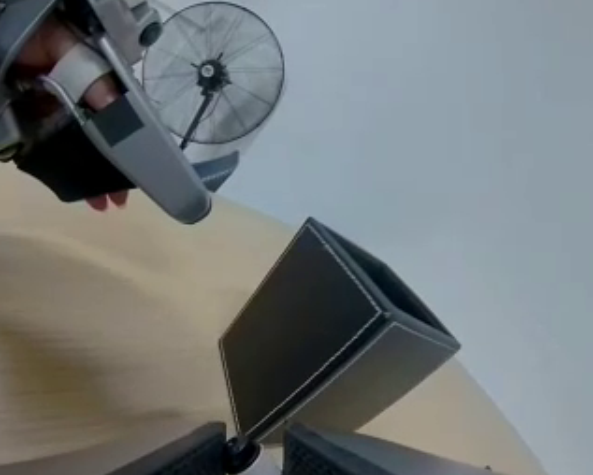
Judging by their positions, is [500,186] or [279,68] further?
[279,68]

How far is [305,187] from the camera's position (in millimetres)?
1197

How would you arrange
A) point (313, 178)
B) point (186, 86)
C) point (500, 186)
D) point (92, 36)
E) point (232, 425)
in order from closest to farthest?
point (92, 36), point (232, 425), point (500, 186), point (313, 178), point (186, 86)

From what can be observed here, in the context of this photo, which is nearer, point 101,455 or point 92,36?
point 101,455

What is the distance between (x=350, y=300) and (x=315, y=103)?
1.325 metres

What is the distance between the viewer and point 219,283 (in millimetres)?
279

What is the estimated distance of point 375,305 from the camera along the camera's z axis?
0.382ft

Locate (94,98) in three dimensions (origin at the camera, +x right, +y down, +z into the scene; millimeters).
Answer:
(-89, -68, 106)

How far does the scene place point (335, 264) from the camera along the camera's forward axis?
0.144m

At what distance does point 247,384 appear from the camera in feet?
0.504

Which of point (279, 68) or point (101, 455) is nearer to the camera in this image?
point (101, 455)

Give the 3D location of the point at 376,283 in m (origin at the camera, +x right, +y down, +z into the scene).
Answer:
(0.062, 0.034, 0.212)

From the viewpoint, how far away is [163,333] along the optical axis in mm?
174

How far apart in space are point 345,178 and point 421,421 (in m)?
0.908

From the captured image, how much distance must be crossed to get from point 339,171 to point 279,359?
103.3 cm

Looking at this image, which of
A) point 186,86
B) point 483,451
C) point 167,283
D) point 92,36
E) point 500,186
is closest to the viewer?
point 92,36

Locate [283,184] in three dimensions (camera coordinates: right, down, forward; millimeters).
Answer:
(-57, -243, 1290)

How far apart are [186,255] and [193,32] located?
153.0 cm

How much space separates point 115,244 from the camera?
22.2 cm

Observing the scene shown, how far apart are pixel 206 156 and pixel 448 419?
71.33 inches

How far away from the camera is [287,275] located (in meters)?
0.170

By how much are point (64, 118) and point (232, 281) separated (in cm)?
22.2

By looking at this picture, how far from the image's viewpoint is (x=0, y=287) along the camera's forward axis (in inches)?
4.47
